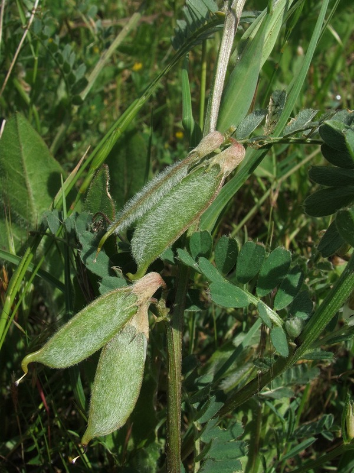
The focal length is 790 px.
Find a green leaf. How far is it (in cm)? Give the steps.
Location: (242, 82)
Opposite edges: (222, 132), (266, 18)
Size in pixels = √((266 - 222)² + (132 - 18)²) = 122 px
Actual size ≈ 3.0 cm
Distance from the camera = focal length × actual size / size in pixels = 790 × 3.0 / 122 = 19.4 cm
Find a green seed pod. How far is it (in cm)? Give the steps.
Location: (94, 324)
Opposite edges: (16, 382), (160, 277)
Size in pixels = √((160 - 16)² + (382 - 277)²) = 178 px
Actual size ≈ 4.0 cm
Distance from the camera = focal length × actual size / size in pixels = 790 × 4.0 / 178 = 17.8 cm
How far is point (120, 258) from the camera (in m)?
0.20
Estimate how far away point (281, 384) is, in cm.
23.0
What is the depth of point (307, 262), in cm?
23.8
